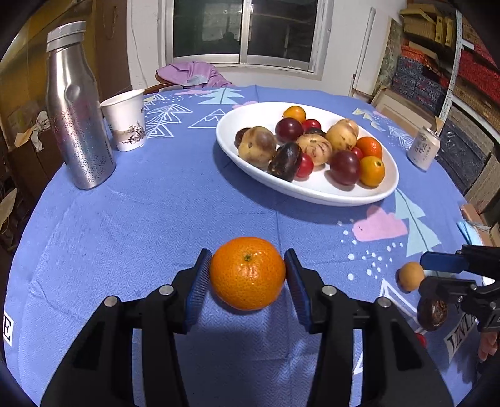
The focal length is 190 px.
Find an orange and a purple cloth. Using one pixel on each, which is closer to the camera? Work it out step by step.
Orange: pixel (247, 267), depth ~ 10.0 cm
Purple cloth: pixel (197, 75), depth ~ 83.3 cm
Compare the depths: 10.0 < 83.3
Closer: orange
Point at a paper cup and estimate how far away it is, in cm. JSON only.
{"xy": [124, 109], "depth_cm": 20.0}
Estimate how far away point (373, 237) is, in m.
0.170
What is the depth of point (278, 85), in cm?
117.8
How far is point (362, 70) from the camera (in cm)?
102.7
